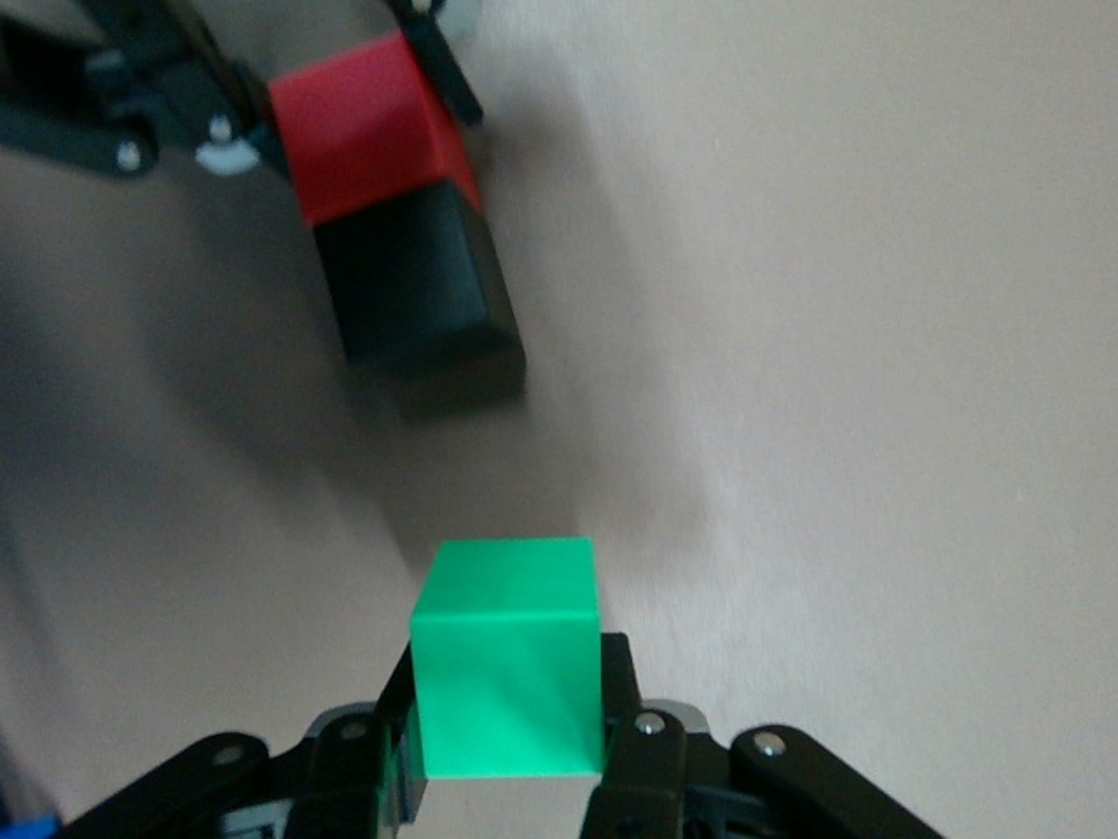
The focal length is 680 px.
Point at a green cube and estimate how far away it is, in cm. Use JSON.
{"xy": [509, 656], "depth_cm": 12.3}
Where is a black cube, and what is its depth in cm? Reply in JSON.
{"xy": [421, 289], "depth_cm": 15.4}
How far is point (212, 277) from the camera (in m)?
0.191
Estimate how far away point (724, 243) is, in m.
0.185
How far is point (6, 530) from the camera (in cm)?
19.8
